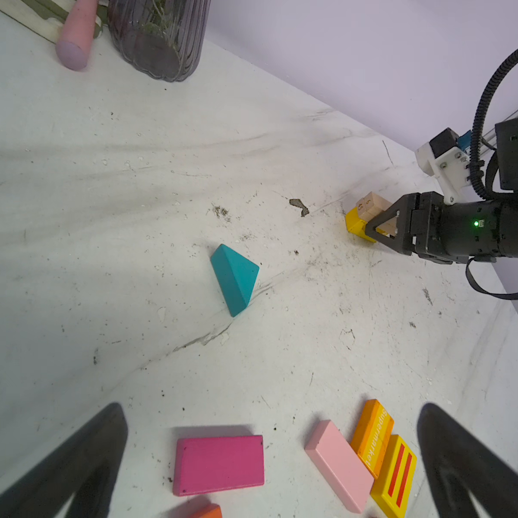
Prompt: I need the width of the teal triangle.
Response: 39 mm

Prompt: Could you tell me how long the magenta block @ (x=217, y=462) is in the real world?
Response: 61 mm

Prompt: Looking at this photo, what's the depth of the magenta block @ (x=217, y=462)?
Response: 196 mm

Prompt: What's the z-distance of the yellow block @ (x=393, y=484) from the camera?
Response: 258 mm

